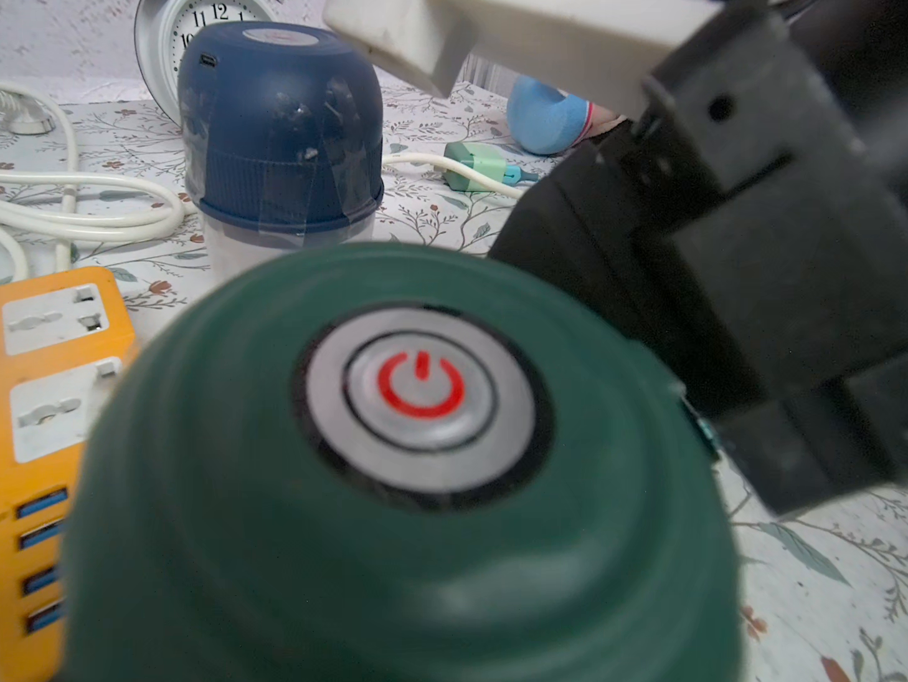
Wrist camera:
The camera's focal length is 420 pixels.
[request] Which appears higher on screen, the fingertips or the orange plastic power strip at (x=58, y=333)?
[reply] The orange plastic power strip at (x=58, y=333).
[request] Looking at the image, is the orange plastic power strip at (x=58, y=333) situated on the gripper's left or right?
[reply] Left.
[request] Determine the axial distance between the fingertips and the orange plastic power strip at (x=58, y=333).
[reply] 8.6 cm.
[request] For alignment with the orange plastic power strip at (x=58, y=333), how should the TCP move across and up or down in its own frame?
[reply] 12.7 cm left, then 2.8 cm up.
